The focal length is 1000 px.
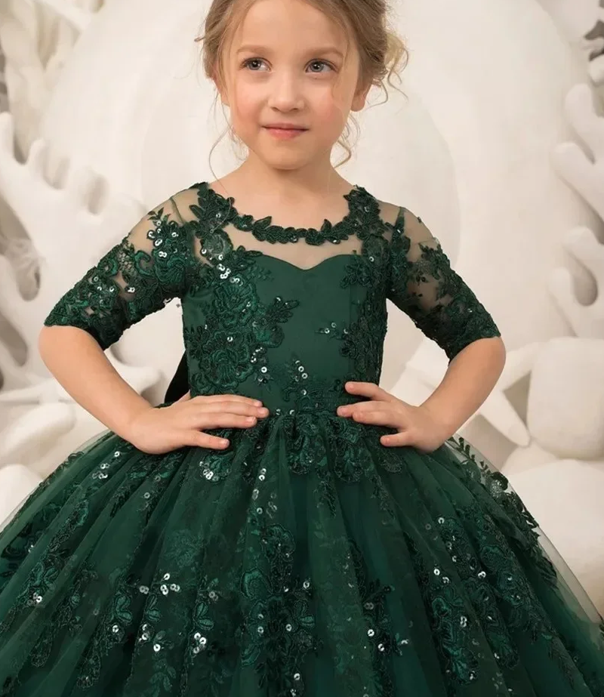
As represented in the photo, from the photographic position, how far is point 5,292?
221cm

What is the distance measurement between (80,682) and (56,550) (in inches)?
6.8

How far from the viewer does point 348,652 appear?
37.3 inches

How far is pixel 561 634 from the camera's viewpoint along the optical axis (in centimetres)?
121

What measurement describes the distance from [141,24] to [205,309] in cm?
107

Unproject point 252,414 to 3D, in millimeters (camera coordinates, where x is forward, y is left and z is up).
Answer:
(1140, 56, -76)

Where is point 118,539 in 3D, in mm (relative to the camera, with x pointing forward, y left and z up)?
(1072, 197, -205)

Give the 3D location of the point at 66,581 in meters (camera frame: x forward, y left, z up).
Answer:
(1.07, 0.25, -0.25)

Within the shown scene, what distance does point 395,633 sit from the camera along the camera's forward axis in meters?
0.99

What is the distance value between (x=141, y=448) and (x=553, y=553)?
57 cm

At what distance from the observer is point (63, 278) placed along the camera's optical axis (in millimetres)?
2137

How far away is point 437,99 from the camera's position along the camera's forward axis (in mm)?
2007

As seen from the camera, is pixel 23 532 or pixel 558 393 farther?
pixel 558 393

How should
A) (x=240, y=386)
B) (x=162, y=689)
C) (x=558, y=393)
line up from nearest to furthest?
(x=162, y=689), (x=240, y=386), (x=558, y=393)

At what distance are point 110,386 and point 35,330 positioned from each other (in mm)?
1038

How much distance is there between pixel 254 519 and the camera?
1.03m

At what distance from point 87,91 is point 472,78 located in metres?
0.80

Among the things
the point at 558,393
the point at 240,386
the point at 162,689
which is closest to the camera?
the point at 162,689

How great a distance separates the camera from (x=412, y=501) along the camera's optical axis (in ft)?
3.69

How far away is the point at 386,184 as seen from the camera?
197 centimetres

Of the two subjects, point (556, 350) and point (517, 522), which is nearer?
point (517, 522)

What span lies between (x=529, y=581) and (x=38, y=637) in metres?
0.58

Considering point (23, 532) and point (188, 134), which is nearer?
point (23, 532)
